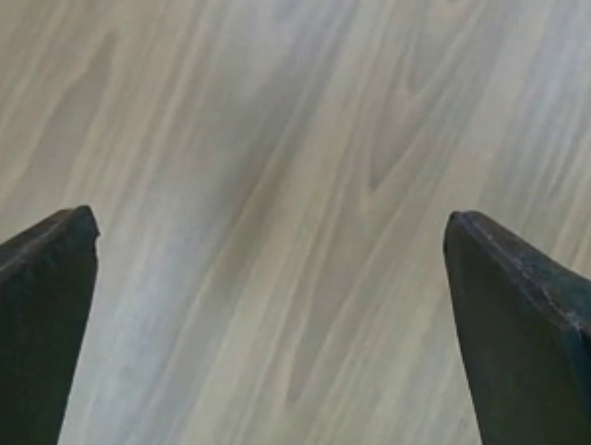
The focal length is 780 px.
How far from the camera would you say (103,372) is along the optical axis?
336 millimetres

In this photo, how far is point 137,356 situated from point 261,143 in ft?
0.344

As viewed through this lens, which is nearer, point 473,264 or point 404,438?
point 473,264

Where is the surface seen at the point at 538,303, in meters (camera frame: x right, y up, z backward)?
(0.030, -0.010, -0.098)

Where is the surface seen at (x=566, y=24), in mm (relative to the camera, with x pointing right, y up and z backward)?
(119, 87, -332)

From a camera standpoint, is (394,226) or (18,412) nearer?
(18,412)

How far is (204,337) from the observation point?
13.22 inches

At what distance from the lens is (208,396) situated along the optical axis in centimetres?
33.7

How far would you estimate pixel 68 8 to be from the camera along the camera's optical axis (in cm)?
32.9

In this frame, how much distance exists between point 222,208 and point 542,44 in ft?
0.516

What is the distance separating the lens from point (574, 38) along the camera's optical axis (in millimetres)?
333

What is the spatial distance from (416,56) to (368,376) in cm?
13.9

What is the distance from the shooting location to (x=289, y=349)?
0.337 metres

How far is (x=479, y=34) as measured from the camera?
332 millimetres

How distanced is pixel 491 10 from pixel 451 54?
0.026m

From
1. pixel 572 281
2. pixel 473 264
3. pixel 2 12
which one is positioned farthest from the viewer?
pixel 2 12

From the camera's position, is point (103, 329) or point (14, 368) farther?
point (103, 329)

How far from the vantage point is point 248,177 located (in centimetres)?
33.3

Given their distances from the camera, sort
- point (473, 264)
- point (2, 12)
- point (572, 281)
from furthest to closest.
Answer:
point (2, 12)
point (473, 264)
point (572, 281)

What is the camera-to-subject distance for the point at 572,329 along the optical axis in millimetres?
88

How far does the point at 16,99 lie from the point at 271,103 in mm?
110

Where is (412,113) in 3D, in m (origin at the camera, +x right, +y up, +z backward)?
(0.051, 0.047, -0.333)

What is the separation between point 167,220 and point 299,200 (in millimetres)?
57
